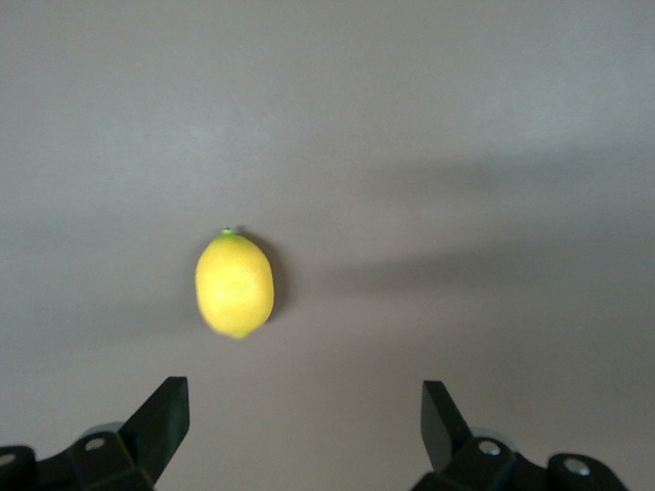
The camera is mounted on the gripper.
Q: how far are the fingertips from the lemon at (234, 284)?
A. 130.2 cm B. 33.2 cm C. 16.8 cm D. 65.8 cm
C
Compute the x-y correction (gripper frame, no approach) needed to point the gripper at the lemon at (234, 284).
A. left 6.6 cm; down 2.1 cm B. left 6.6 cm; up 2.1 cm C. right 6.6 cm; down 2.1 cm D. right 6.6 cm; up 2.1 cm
B
